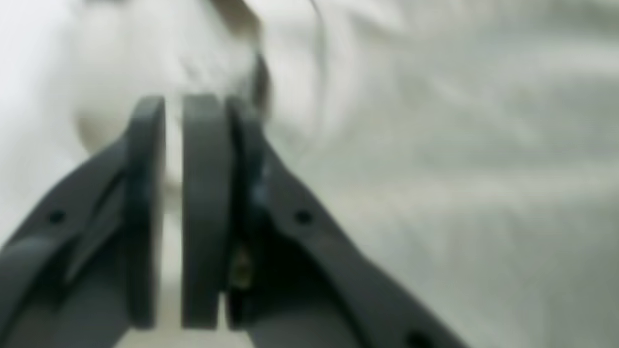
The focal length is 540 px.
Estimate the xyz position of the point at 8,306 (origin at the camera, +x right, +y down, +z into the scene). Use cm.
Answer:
(-3.6, 1.6, 6.0)

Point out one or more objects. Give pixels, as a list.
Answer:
- lifted cloth (537, 147)

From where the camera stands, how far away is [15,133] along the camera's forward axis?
0.666ft

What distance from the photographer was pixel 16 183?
202 millimetres

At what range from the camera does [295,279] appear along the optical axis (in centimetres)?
8.3

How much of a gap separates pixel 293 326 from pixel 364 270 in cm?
1.6

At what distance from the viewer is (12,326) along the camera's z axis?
0.06 meters

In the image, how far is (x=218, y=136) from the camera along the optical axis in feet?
0.32

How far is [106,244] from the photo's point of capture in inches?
3.18

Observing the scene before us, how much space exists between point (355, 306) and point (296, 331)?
1.7 centimetres

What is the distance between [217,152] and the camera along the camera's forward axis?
0.316 ft

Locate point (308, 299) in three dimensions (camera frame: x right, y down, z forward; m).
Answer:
(-0.001, 0.018, 0.080)

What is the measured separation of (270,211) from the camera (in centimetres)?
8.8
